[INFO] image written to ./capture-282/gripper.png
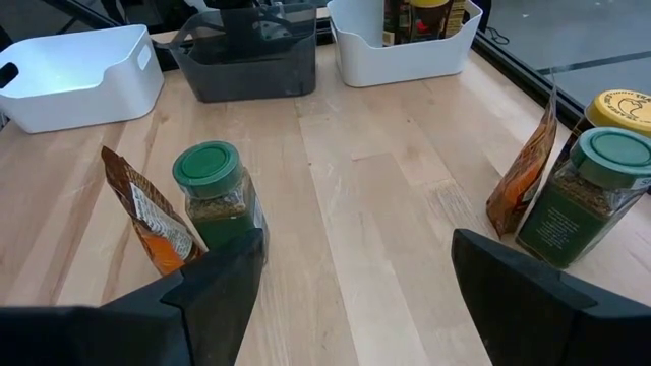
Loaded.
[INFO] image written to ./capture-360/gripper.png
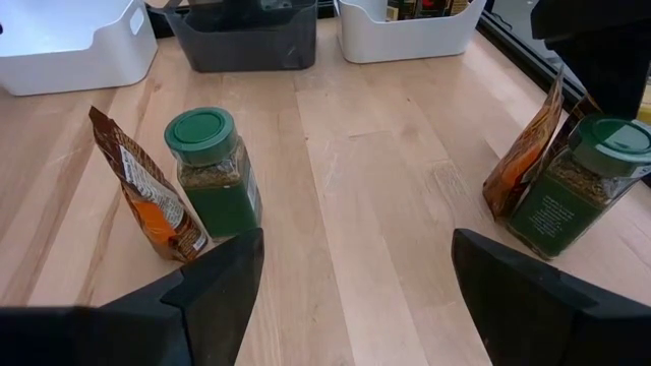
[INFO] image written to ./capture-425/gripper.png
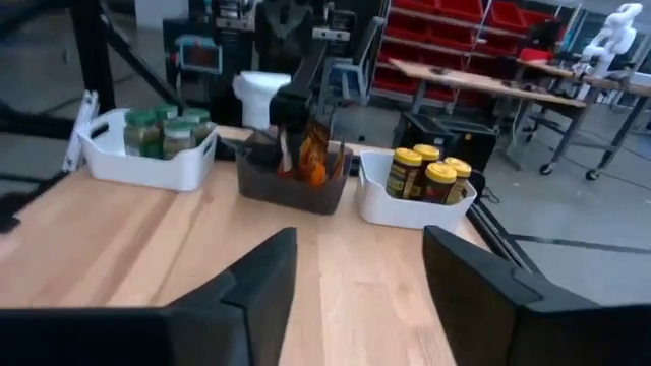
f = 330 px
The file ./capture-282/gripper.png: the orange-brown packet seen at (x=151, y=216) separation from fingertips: 16.1cm
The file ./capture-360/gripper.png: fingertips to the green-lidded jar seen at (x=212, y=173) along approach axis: 11.1cm
